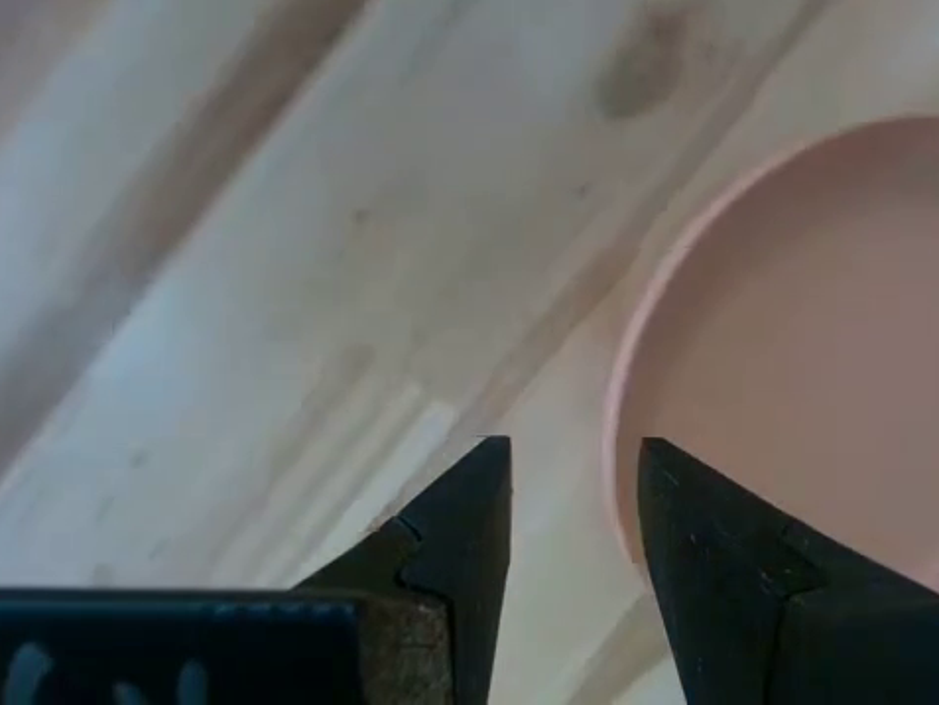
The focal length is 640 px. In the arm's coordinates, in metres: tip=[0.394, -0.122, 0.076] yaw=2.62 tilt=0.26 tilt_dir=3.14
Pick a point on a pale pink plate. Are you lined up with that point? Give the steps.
Pale pink plate: at (873, 351)
Going straight down, the gripper lands at: (497, 360)
Gap right in the picture: about 0.130 m
Gap up in the picture: about -0.003 m
Picture right, in the arm's axes = (cos(yaw), sin(yaw)) = (cos(2.62), sin(2.62)) = (-0.867, 0.498)
Picture up, in the arm's axes = (-sin(yaw), cos(yaw)) = (-0.498, -0.867)
Move = gap right * picture right + gap up * picture up = 0.130 * (-0.867, 0.498) + (-0.003) * (-0.498, -0.867) = (-0.111, 0.067) m
Target = tip + move = (0.394, -0.122) + (-0.111, 0.067) = (0.283, -0.055) m
Length of the move = sqrt((-0.111)^2 + 0.067^2) = 0.130 m
Lined up (within 0.02 m)? 0.130 >= 0.02, so no
